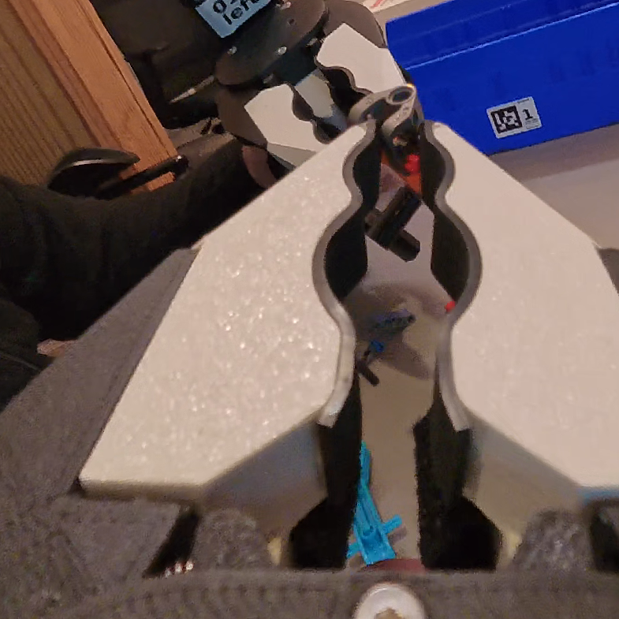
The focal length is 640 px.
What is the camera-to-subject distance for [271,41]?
331 millimetres

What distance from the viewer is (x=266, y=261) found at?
9.3 cm

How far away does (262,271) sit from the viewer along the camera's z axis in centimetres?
9.2

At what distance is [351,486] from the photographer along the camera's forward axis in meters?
0.32

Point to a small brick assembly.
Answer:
[391, 143]

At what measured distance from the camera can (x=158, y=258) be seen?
539 mm

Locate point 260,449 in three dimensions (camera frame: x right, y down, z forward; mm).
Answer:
(-4, 14, 72)

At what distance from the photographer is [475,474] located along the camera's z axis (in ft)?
0.25

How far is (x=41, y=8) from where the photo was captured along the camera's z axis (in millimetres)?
709

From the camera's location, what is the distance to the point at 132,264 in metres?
0.54

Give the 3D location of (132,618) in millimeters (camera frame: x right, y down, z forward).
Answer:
(-13, 23, 58)
